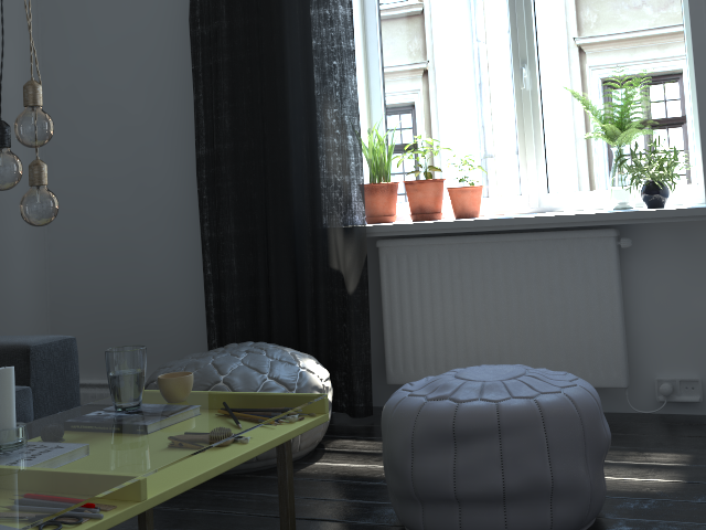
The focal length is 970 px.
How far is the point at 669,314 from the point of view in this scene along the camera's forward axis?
367cm

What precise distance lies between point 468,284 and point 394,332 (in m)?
0.39

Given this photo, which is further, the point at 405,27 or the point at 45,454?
the point at 45,454

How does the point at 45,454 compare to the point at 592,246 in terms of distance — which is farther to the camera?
the point at 45,454

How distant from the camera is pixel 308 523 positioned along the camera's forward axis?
2810 millimetres

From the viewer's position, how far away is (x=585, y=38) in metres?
4.07

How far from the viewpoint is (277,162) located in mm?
4102

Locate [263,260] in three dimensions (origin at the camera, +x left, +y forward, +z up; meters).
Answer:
(0.38, 4.17, 0.03)

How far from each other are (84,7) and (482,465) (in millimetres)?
3266

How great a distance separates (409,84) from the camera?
4466 mm

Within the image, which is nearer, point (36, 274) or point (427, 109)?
point (427, 109)

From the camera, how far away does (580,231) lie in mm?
3697

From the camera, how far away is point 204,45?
4219 millimetres

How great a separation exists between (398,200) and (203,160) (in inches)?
36.3

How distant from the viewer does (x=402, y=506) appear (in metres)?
2.60

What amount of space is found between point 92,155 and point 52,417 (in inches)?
225

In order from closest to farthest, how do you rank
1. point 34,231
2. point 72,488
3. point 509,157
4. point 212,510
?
point 212,510 → point 509,157 → point 34,231 → point 72,488

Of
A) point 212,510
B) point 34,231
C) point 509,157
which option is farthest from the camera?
point 34,231

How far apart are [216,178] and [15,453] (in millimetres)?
5944

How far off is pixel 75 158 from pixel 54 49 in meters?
0.56

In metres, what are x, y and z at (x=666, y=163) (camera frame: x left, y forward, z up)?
(-1.20, 3.64, 0.38)

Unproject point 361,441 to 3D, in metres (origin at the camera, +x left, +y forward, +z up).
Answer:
(-0.03, 3.68, -0.63)

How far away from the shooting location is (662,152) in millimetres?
3976
